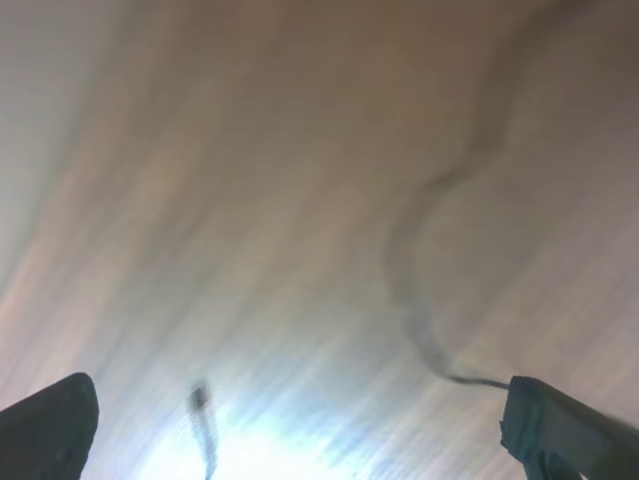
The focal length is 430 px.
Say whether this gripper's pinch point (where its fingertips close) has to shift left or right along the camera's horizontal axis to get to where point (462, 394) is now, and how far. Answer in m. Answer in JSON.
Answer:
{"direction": "right", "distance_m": 0.103}

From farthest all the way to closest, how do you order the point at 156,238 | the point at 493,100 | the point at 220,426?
the point at 156,238
the point at 220,426
the point at 493,100

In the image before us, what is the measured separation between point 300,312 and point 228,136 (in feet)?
0.623

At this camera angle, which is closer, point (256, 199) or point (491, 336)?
point (491, 336)

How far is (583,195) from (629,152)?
0.035 meters

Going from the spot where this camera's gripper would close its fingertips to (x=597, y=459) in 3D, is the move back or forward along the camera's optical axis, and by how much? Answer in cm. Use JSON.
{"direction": "back", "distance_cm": 2.5}

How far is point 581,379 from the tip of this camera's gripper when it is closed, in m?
0.250

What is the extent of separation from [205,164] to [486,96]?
0.270 meters

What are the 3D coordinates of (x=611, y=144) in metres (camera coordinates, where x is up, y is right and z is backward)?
(0.060, 0.185, -0.276)

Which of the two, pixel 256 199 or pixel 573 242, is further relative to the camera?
pixel 256 199

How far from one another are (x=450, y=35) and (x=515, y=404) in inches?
12.17

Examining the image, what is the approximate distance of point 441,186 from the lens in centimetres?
32.5

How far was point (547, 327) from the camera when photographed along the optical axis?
28.5 cm

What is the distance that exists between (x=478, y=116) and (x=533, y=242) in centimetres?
9.8

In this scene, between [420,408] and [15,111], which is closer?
[420,408]

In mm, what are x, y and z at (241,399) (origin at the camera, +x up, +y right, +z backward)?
(-147, -72, -395)

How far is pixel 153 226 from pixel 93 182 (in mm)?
127

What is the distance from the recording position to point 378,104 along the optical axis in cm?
35.4

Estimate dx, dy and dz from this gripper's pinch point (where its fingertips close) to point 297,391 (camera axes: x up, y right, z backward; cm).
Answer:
(-9.5, -1.6, -27.4)

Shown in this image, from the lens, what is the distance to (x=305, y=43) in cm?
39.4

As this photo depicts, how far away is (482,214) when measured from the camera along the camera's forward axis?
309mm

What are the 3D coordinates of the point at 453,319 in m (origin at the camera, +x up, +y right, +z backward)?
(-0.057, 0.096, -0.313)

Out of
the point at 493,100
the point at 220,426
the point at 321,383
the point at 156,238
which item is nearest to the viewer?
the point at 493,100

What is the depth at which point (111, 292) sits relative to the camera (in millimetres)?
495

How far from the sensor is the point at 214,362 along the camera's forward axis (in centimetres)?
41.3

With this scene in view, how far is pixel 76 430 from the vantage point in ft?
0.279

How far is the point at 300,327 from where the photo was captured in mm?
372
